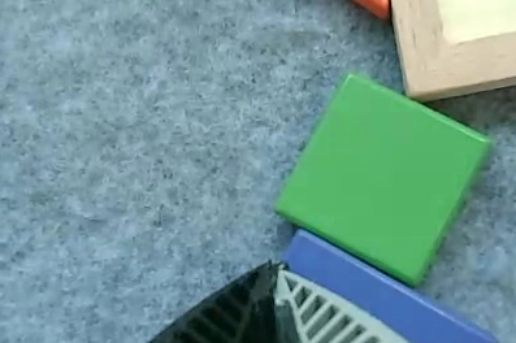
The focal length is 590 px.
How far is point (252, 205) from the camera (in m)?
0.138
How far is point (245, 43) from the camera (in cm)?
14.1
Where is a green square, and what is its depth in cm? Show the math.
Pixel: (378, 182)
Edge pixels: (345, 248), (419, 104)
Size in pixels = √((419 − 345)² + (248 − 104)²) = 162 px
Physical size ≈ 3.5 cm
Distance from the camera = focal length × physical size / size in pixels = 590 × 3.5 / 162 = 12.7 cm
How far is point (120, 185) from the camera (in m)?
0.143
